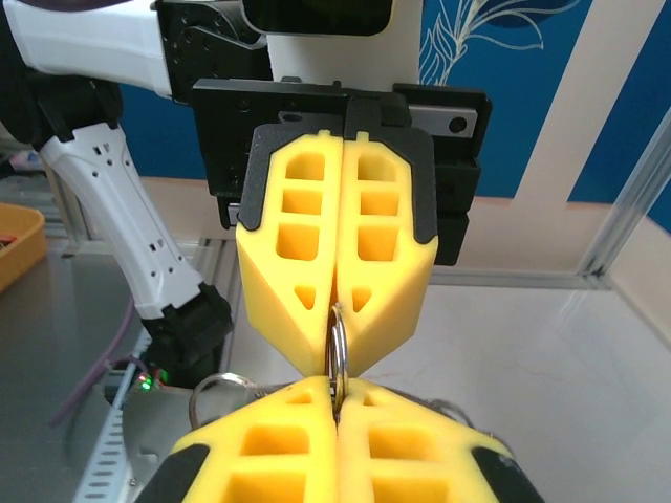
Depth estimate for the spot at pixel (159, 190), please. 0.71 metres
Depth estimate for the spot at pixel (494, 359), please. 0.62 metres
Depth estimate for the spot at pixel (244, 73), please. 0.21 metres
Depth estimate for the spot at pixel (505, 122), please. 0.67 metres
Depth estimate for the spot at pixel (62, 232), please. 0.75 metres
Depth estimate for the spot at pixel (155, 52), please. 0.25 metres
